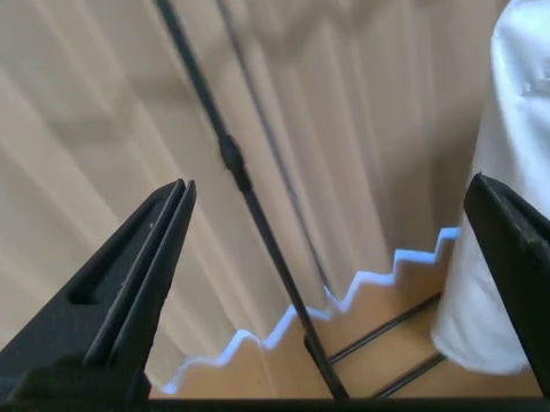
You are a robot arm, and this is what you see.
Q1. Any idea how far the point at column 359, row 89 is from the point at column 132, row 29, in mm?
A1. roughly 500 mm

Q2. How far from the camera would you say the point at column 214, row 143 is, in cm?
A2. Roughly 88.4 cm.

